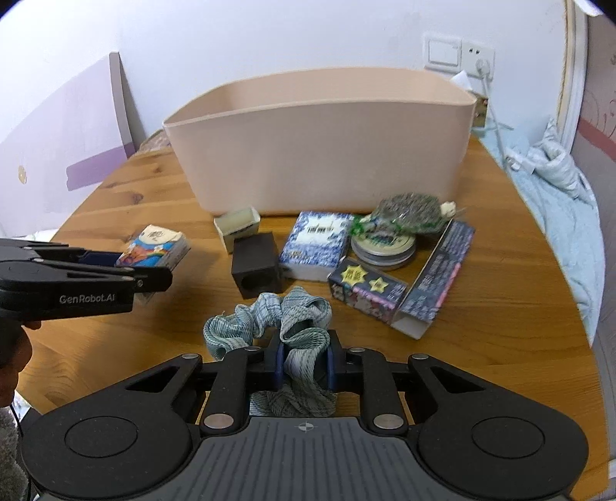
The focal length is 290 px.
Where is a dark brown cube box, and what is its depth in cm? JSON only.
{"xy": [255, 270], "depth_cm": 20.1}
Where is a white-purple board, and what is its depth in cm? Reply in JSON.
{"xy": [88, 150], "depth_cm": 64.4}
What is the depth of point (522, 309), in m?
0.180
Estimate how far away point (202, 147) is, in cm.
22.3
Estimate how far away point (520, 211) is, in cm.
25.7
